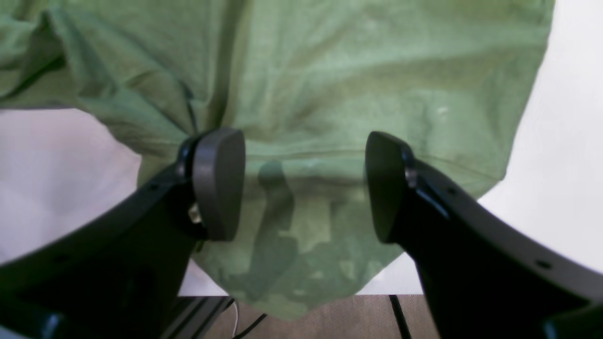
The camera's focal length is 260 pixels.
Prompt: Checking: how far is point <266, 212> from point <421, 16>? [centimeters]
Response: Approx. 17.2 cm.

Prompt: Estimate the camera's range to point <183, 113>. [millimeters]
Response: Approx. 167 mm.

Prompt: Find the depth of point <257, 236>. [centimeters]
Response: Approx. 19.7 cm.

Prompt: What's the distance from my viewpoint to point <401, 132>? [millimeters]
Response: Approx. 177 mm.

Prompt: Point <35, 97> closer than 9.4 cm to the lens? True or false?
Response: False.

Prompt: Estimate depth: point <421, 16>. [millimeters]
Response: Approx. 170 mm.

